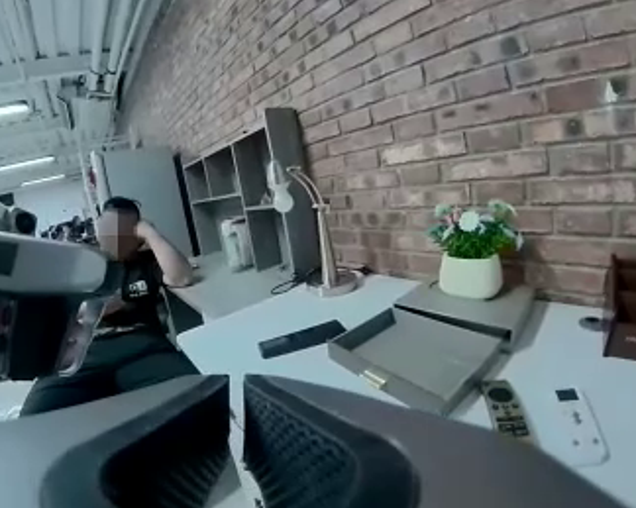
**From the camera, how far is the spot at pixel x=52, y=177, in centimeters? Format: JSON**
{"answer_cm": 305.6}

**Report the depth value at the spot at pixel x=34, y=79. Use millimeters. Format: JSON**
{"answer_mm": 1817}

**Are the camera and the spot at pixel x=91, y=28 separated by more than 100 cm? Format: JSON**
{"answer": true}

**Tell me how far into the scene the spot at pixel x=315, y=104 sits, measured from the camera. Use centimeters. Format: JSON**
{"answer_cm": 93.3}

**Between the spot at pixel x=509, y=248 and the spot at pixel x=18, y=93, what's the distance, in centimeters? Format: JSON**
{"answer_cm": 452.8}

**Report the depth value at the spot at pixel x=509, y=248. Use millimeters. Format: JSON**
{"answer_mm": 655}

